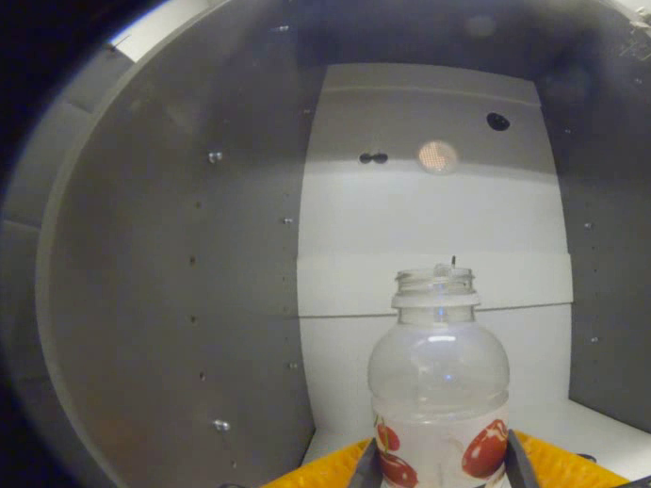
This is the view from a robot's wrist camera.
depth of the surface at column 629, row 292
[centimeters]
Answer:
19.3
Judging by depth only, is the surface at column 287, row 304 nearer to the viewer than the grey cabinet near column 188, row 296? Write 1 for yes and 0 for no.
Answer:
0
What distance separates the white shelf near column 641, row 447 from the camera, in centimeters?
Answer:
9.5
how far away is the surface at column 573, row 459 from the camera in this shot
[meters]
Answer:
0.055
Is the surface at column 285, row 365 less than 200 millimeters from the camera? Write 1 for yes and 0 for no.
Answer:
0
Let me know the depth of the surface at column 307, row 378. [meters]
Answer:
0.326
